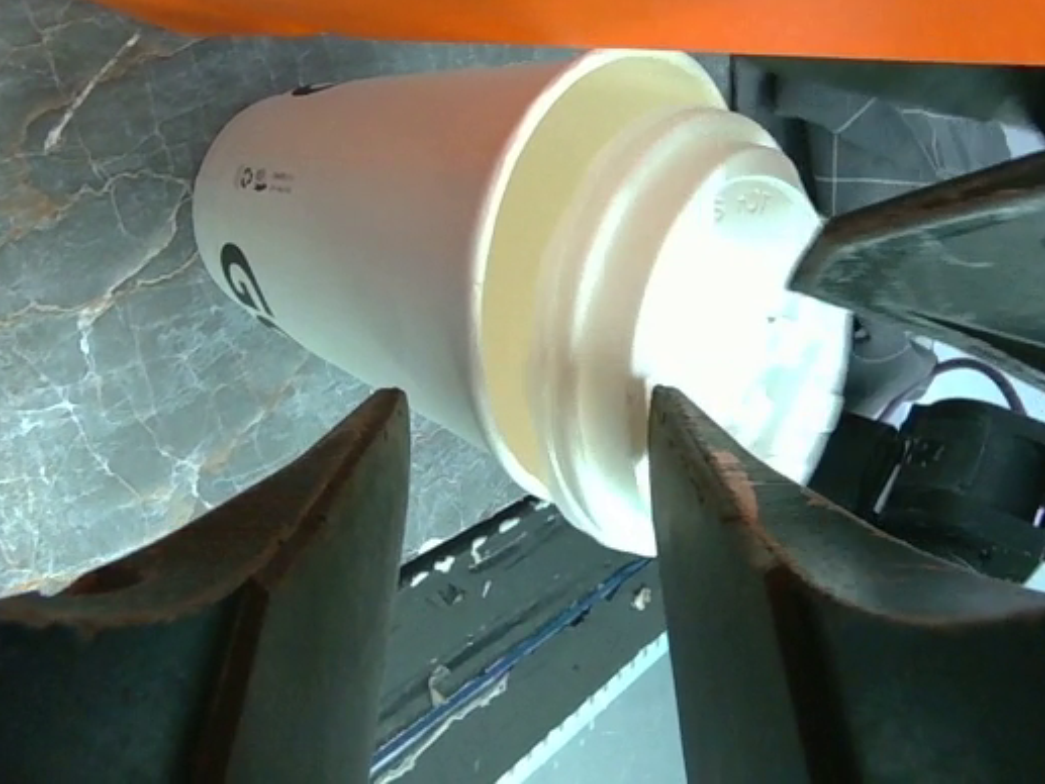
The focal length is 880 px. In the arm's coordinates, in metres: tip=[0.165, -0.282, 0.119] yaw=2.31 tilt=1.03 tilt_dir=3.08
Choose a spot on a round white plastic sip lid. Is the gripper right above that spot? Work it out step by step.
Round white plastic sip lid: at (670, 310)
Spot straight below the gripper: (526, 410)
Error right in the picture: about 0.015 m
Error up in the picture: about 0.018 m
Picture right, in the arm's axes = (cos(yaw), sin(yaw)) = (cos(2.31), sin(2.31)) = (-0.674, 0.739)
Picture up, in the arm's axes = (-sin(yaw), cos(yaw)) = (-0.739, -0.674)
Move = error right * picture right + error up * picture up = 0.015 * (-0.674, 0.739) + 0.018 * (-0.739, -0.674) = (-0.023, -0.001) m
Target = tip + move = (0.165, -0.282) + (-0.023, -0.001) = (0.142, -0.283) m
Distance to move = sqrt((-0.023)^2 + (-0.001)^2) = 0.023 m
Lined up (within 0.02 m)? 0.023 >= 0.02, so no
